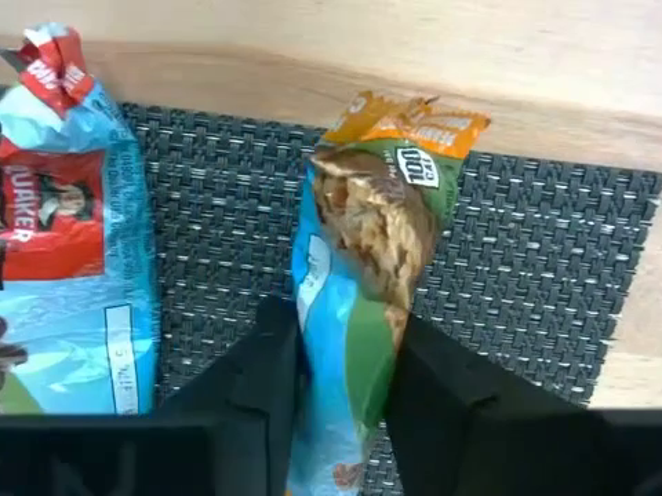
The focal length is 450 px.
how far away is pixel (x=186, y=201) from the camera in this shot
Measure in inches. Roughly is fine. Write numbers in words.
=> four inches
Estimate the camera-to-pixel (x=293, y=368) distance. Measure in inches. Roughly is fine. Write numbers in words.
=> three inches
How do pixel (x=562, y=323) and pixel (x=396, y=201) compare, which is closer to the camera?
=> pixel (x=396, y=201)
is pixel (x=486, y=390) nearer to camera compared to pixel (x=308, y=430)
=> yes
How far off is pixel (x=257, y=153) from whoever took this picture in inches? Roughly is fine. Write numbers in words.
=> four inches
